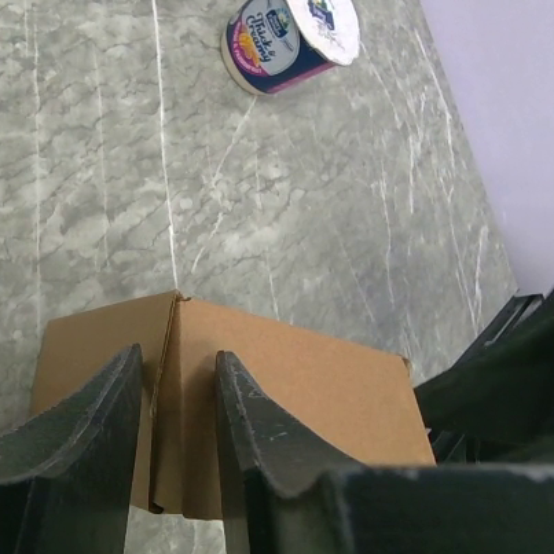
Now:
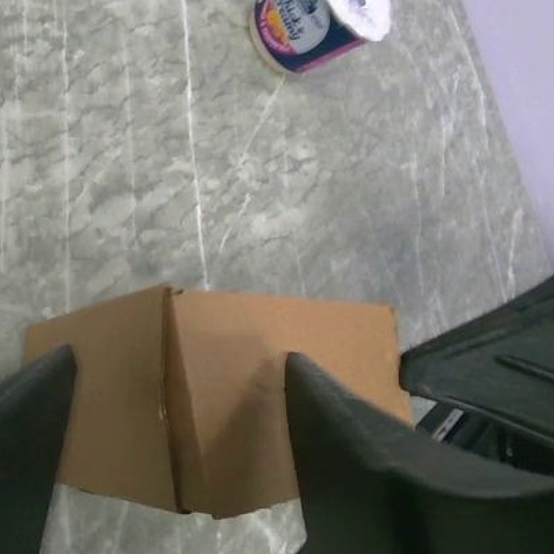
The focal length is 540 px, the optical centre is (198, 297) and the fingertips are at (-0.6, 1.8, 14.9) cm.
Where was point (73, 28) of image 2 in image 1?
[45, 48]
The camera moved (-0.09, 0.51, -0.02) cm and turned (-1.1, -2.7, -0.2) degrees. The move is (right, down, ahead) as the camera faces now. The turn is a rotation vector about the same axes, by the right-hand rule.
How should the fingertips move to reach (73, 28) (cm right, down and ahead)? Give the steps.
In image 1: (45, 48)
Lens distortion: small
With the camera's turn undone = (45, 48) rotated by (1.1, 2.7, 0.2) degrees = (72, 38)
Parallax in y = 38 − 28 = 10 px
Pixels from centre = 38 − 297 = -259 px
Depth = (focal length × move down − pixels from centre × move ahead) / parallax = (540 × 0.51 − (-259) × (-0.02)) / 10 = (275.4 − 5.18) / 10 = 270.22 / 10 = 27.0 cm
Right of the camera ≈ -6.3 cm
Down from the camera ≈ -13.6 cm
From the fingertips = (right, down, depth) − fingertips = (-6.3, -13.6, 27.0) − (-0.6, 1.8, 14.9) = (-5.7, -15.4, 12.1) cm
Between the fingers? no
